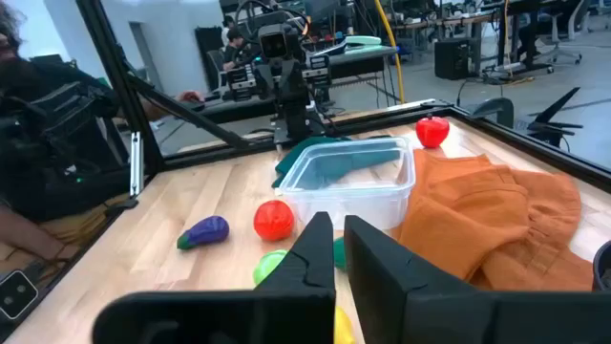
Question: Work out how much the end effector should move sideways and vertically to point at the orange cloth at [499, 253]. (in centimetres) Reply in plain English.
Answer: Lining up the fingers on the orange cloth at [499, 253] means moving them 15.4 centimetres right and 9.7 centimetres down.

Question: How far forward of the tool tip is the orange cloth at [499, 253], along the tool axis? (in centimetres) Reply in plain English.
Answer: The along-axis distance from the fingertips to the orange cloth at [499, 253] works out to 12.5 centimetres.

